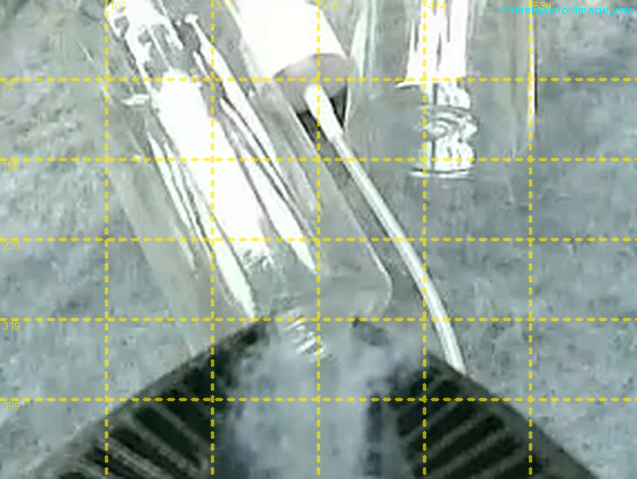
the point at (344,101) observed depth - 24.5 cm
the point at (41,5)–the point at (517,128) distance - 12.8 cm
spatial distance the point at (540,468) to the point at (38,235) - 15.8 cm
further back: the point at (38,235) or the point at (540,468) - the point at (38,235)
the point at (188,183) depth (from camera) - 20.7 cm
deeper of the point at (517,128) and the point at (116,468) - the point at (517,128)
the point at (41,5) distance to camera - 26.2 cm
